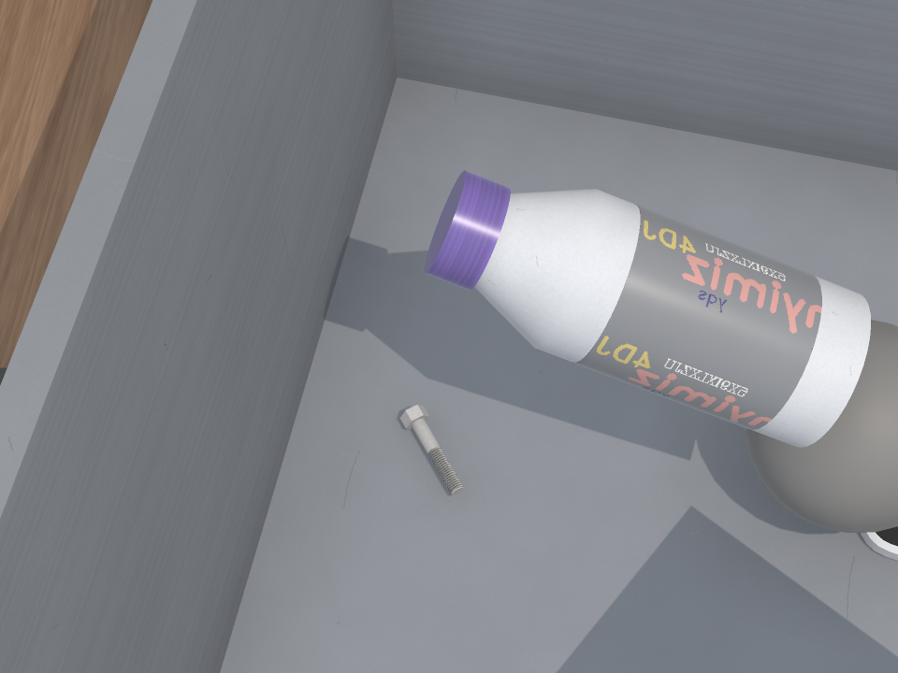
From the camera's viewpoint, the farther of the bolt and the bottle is the bolt.
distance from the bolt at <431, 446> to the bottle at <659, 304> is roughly 13cm
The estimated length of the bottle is 12cm.
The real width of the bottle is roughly 5cm.
